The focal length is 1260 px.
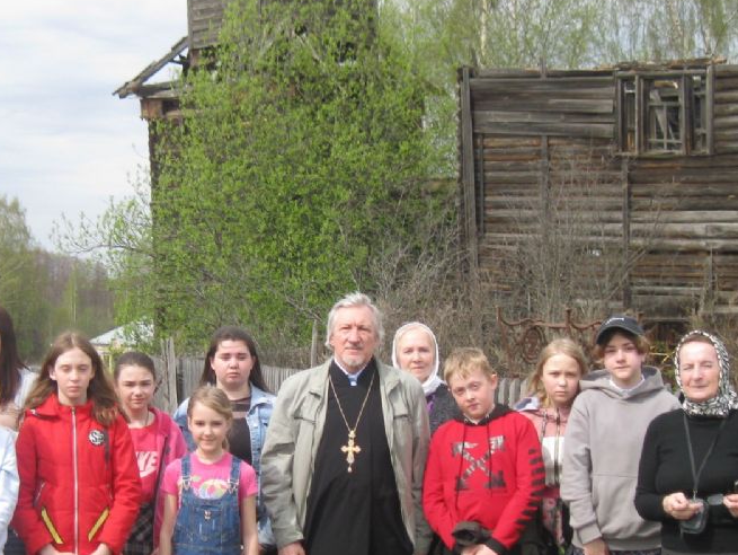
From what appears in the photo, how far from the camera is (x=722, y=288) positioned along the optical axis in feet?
62.2

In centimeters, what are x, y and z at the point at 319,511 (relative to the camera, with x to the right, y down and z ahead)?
(-22, 103, 550)

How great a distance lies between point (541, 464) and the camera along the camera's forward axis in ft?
18.1

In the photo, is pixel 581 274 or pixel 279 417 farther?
pixel 581 274

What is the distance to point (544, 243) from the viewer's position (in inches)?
779

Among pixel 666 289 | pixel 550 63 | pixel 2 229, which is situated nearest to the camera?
pixel 666 289

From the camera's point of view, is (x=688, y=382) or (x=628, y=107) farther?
(x=628, y=107)

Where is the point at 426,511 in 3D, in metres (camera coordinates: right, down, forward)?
(0.25, 1.03, 5.56)

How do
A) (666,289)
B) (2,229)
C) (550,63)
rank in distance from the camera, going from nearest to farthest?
(666,289), (550,63), (2,229)

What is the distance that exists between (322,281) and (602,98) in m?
5.23

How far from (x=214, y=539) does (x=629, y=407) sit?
182 centimetres

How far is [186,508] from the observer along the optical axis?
17.3ft

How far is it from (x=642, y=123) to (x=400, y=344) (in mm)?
13980

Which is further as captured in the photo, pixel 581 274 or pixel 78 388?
pixel 581 274

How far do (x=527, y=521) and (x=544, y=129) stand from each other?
15.0m

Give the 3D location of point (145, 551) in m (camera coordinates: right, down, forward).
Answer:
(-0.99, 1.22, 5.52)

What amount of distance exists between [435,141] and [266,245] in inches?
179

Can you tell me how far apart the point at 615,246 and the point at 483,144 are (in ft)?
8.79

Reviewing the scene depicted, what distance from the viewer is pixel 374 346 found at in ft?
18.6

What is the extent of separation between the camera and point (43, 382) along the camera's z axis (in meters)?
5.28

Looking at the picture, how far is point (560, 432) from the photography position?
19.1 feet

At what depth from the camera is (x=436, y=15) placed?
2846 centimetres

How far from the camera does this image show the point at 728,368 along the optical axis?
4.98 metres
